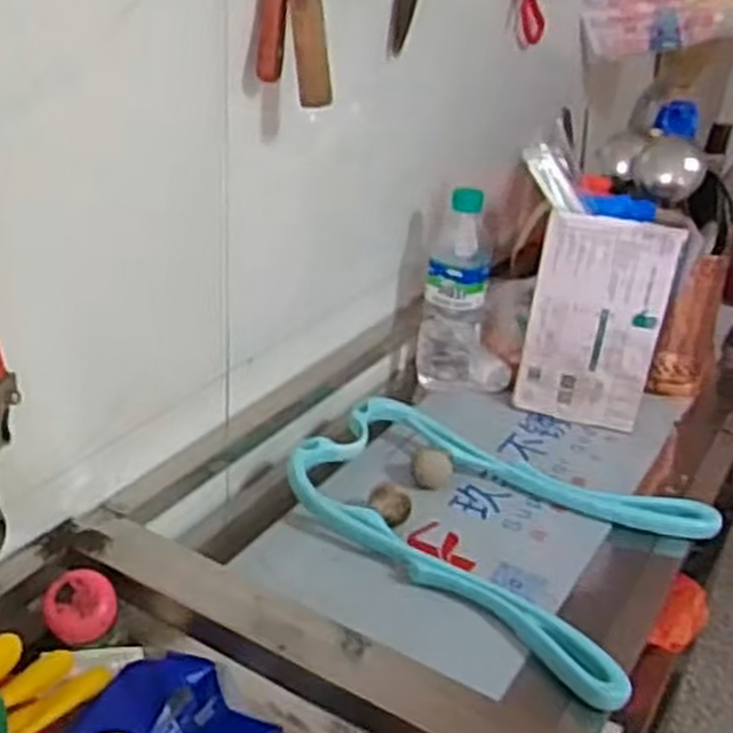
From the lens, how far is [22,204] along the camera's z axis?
20.92 inches

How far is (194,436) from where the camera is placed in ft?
2.42

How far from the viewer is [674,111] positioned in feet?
3.60

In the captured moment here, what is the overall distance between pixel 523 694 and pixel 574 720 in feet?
0.12

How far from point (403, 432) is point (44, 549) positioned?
0.42 m

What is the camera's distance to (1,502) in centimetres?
55.8

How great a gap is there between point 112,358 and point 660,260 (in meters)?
0.53

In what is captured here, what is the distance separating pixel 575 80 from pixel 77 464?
2.981 ft

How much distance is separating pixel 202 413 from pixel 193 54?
283mm

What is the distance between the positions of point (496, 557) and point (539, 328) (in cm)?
27.8

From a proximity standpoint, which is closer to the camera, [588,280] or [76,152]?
[76,152]

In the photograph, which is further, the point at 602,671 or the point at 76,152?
the point at 602,671

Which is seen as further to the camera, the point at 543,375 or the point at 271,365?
the point at 543,375

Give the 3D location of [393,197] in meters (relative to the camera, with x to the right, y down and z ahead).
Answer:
(0.027, -0.176, 0.963)

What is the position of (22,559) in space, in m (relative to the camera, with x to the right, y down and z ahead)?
(-0.230, 0.130, 0.586)

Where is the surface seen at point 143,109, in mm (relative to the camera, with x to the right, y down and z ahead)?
(-147, -170, 593)

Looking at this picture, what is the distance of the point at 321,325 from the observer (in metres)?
0.89

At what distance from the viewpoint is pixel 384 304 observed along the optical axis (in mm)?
966

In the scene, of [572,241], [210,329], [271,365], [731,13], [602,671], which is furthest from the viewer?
[731,13]

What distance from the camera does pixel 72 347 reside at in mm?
595

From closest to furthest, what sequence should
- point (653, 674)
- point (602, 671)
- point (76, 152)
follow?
point (76, 152), point (602, 671), point (653, 674)

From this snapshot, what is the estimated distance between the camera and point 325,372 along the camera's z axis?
0.89 meters

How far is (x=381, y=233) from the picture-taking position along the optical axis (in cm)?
95.5
